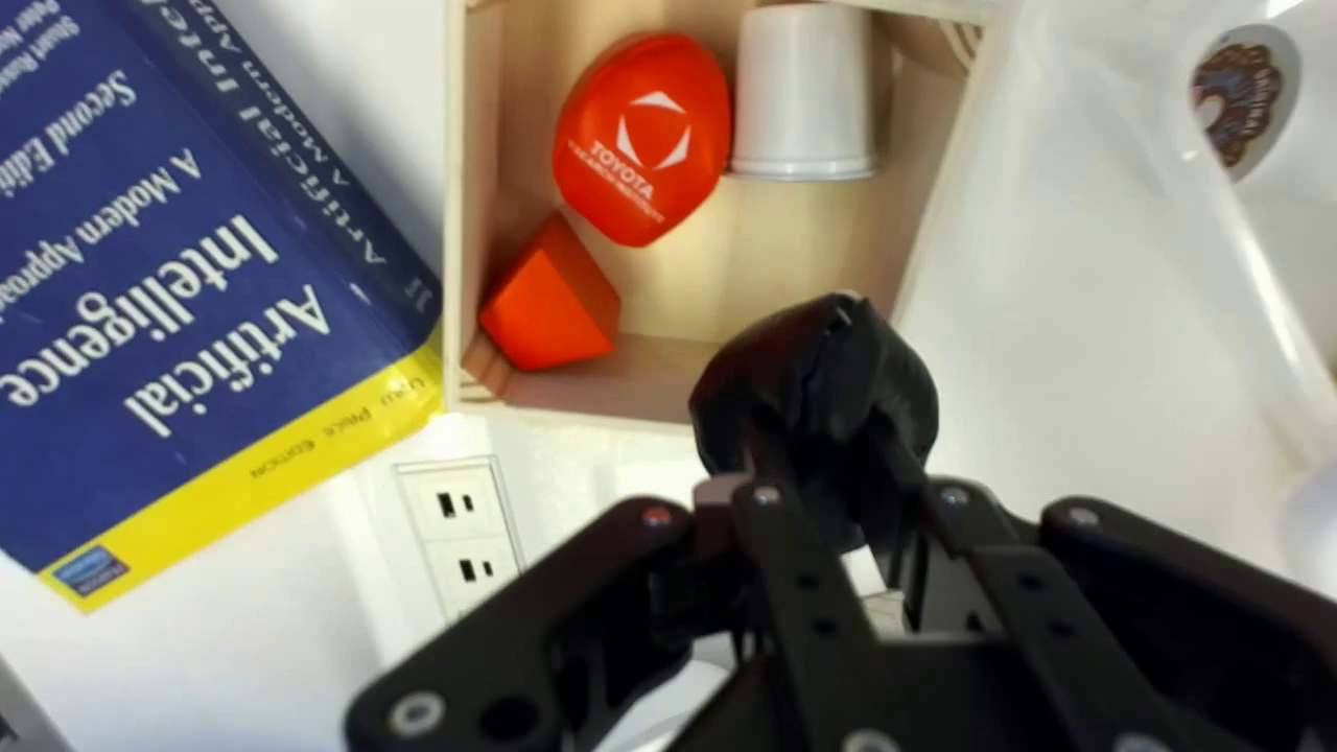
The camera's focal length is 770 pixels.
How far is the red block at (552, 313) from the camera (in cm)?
23.7
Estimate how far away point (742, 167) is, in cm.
22.6
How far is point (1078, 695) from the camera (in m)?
0.076
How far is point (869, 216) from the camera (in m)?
0.255
